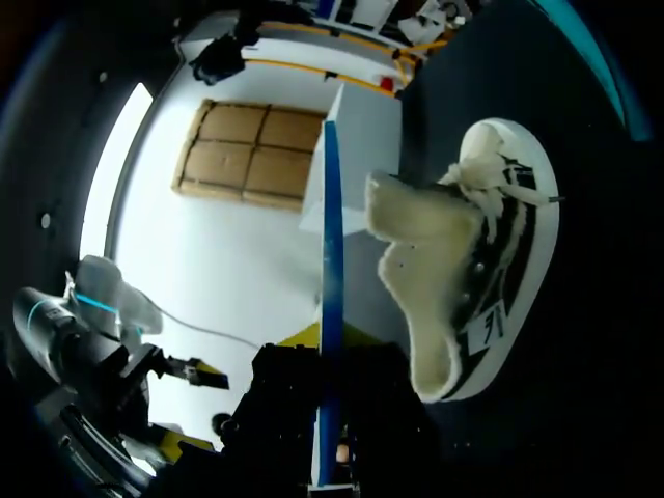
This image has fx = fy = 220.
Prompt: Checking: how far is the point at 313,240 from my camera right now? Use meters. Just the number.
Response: 1.59

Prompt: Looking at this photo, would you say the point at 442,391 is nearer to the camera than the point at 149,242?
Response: yes

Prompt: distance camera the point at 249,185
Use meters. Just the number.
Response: 1.39

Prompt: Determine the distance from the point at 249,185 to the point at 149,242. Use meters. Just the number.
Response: 0.97

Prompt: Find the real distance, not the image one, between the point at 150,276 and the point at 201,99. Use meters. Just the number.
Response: 1.63

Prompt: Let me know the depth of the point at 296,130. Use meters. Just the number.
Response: 1.45

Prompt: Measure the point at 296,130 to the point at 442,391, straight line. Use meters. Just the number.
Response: 1.67

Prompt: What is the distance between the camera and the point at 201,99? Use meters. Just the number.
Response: 1.44

